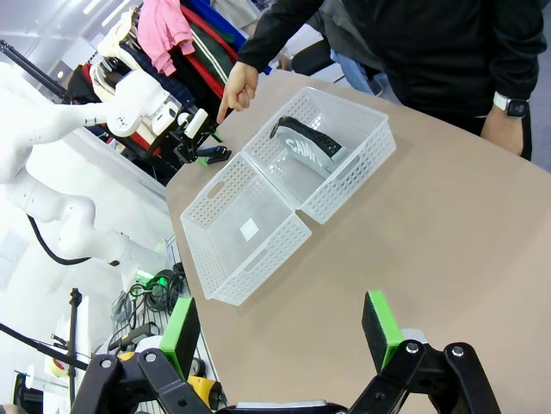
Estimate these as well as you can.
> Can you tell how far the surface at (x=369, y=84) is from the camera? No need to be exact.
The surface at (x=369, y=84) sits about 210 cm away.
> So how far away from us is the surface at (x=65, y=348) in this picture? No need to be exact.
105 cm from the camera.
> The surface at (x=262, y=255) vs the surface at (x=161, y=306): is the first one farther from the camera?
No
> Does the surface at (x=336, y=315) or the surface at (x=529, y=260) sit farther from the camera?
The surface at (x=336, y=315) is further.
